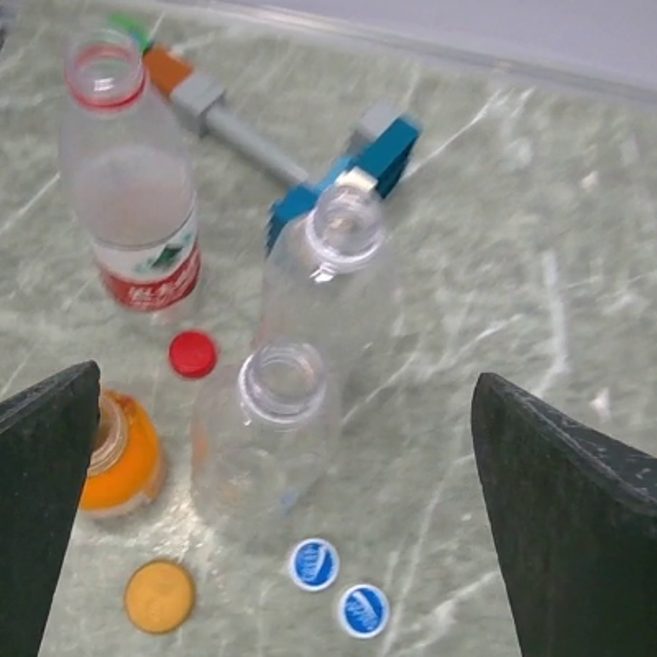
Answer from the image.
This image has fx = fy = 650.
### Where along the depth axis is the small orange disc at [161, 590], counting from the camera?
The camera sees the small orange disc at [161, 590] at a depth of 36.7 centimetres.

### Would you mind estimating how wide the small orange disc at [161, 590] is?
Edge to edge, the small orange disc at [161, 590] spans 3.9 centimetres.

